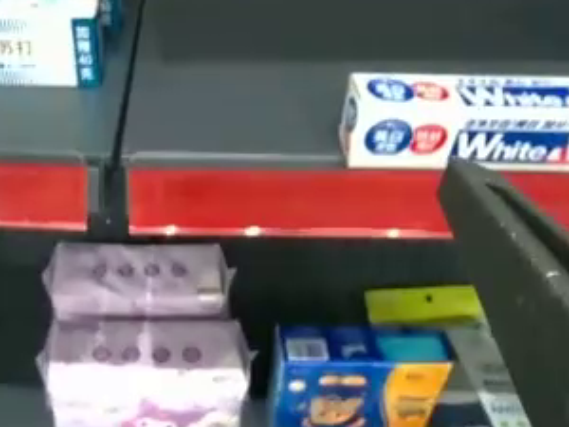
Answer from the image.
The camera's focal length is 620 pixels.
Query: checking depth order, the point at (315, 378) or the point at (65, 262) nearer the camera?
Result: The point at (315, 378) is nearer.
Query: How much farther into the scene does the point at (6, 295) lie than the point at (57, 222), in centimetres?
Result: Depth difference is 40.6cm.
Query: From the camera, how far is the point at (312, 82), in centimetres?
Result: Around 45.5cm.
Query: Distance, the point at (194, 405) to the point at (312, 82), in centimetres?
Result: Best guess: 36.6cm.
